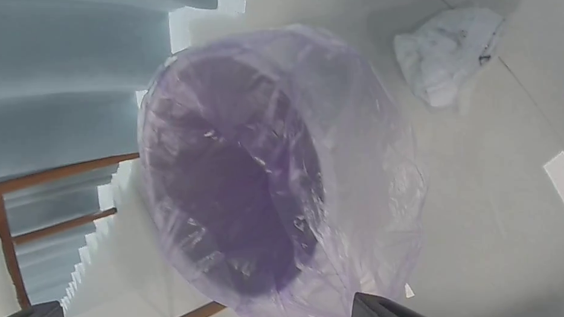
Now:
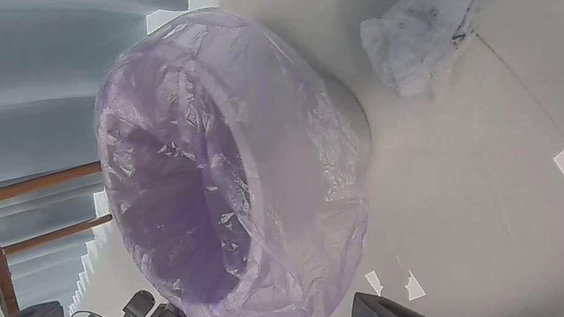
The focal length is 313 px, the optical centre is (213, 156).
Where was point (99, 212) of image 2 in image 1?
[103, 205]
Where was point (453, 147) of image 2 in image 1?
[469, 154]
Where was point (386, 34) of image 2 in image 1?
[419, 50]
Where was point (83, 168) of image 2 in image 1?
[93, 162]
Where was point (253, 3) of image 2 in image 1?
[283, 7]
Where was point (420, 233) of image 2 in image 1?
[434, 232]
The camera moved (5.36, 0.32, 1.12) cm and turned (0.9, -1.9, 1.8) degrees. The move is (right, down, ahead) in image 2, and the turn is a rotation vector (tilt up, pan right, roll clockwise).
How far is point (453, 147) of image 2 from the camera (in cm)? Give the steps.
Same point in image 1: (469, 154)
Lens distortion: too large to triangulate
Depth by eye ≈ 27.8 cm
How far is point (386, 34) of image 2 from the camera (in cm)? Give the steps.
Same point in image 1: (419, 50)
Lens distortion: too large to triangulate
Depth by eye ≈ 26.5 cm
